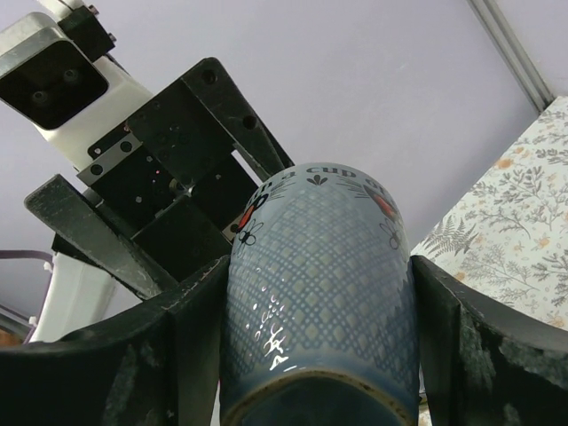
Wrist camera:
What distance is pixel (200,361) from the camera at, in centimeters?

Depth: 10 centimeters.

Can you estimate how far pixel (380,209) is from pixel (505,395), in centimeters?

About 7 centimeters.

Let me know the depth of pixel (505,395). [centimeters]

Roughly 6 centimeters from the viewpoint.

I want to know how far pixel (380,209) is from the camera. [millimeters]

Roughly 123 millimeters from the viewpoint.

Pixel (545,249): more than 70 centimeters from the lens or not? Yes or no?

No.

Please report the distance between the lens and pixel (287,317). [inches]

Depth: 4 inches.

